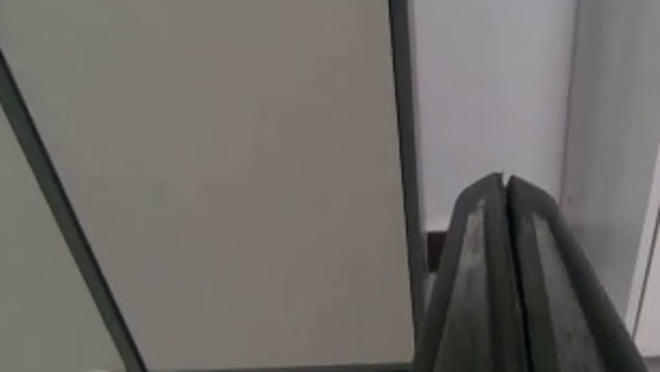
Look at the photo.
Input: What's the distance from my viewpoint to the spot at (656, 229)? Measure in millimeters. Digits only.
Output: 508
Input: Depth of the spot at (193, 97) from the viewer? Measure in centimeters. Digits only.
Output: 47.9
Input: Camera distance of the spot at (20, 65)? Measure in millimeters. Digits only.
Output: 481
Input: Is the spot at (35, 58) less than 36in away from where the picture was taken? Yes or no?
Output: yes
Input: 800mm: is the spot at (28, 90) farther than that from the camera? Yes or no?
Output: no
